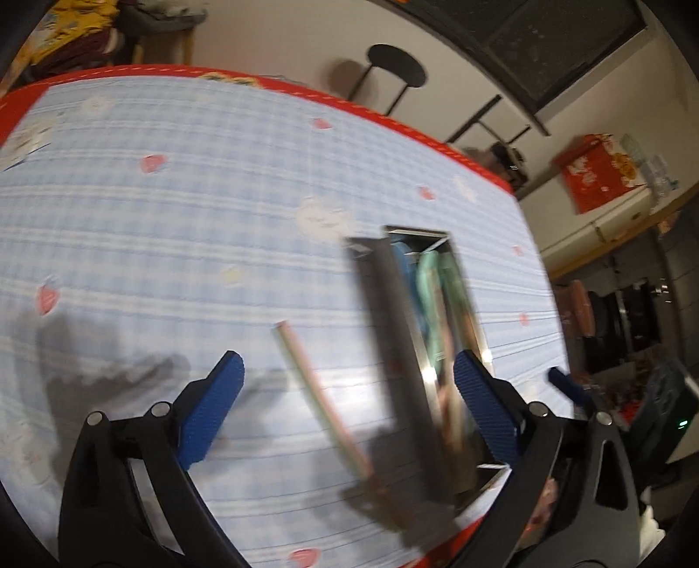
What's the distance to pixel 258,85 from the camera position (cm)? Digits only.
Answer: 30.7
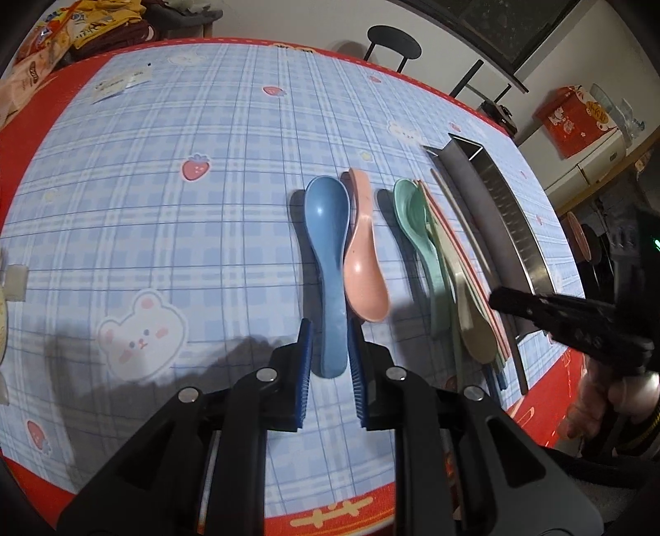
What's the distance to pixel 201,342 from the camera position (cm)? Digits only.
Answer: 13.8
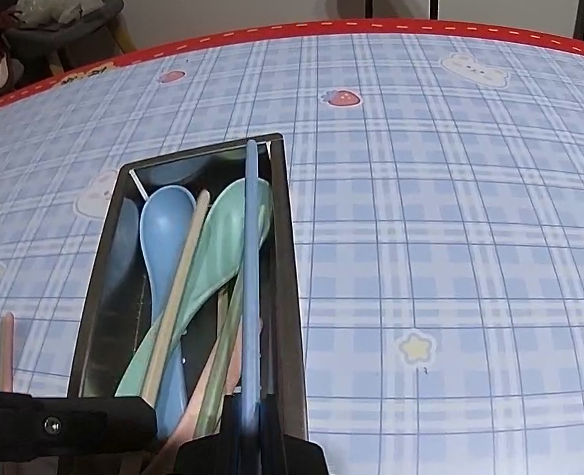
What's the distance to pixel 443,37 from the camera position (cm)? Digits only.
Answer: 38.1
